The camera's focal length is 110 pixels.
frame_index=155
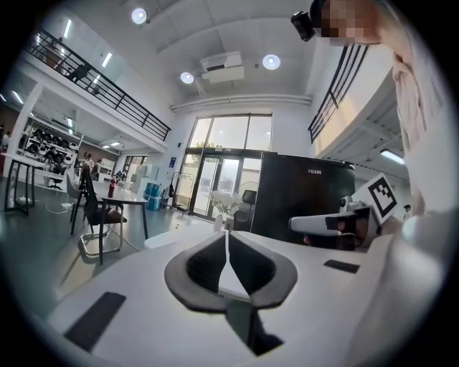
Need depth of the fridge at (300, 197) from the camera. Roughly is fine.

Close to 0.4 m.

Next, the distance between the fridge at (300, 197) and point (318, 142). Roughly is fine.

Somewhere around 3.0 m.

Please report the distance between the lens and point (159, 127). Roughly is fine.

That's 4.4 m.

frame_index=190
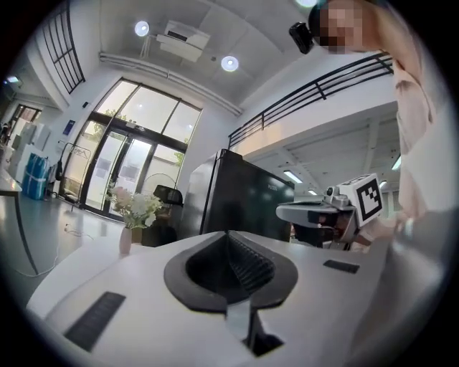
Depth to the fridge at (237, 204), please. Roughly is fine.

Its depth is about 0.3 m.

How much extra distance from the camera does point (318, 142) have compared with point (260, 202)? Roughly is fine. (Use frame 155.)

1.8 m more distance.

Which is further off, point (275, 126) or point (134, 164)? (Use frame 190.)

Point (134, 164) is deeper.

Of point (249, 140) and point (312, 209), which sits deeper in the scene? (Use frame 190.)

Point (249, 140) lies farther out.

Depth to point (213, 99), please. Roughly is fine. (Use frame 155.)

Somewhere near 4.1 m.

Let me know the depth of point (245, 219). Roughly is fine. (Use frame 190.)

It's about 0.3 m away.

